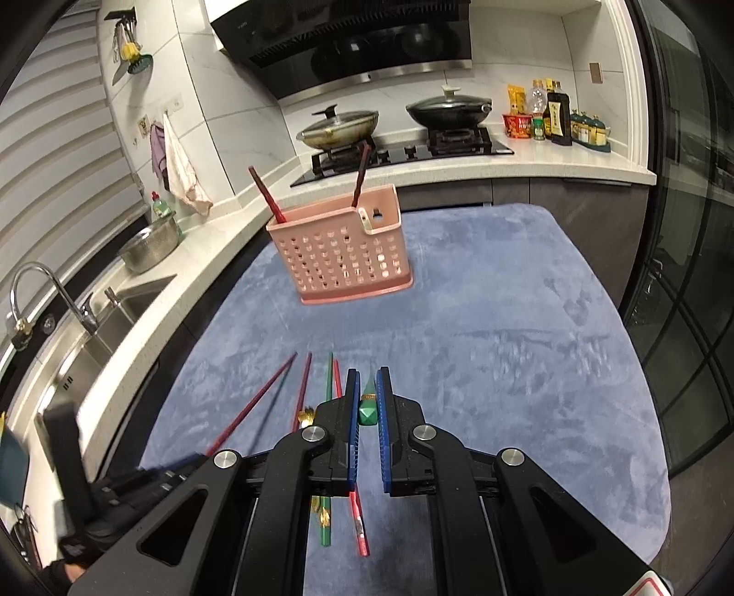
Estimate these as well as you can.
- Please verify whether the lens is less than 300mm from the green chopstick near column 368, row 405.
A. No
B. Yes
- B. Yes
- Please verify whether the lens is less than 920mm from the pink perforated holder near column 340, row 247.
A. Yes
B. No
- A. Yes
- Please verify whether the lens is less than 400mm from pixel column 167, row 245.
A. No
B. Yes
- A. No
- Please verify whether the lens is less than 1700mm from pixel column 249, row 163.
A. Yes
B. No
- A. Yes
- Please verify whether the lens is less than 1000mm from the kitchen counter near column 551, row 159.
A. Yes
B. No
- A. Yes
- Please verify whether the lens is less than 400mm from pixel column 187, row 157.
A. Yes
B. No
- B. No
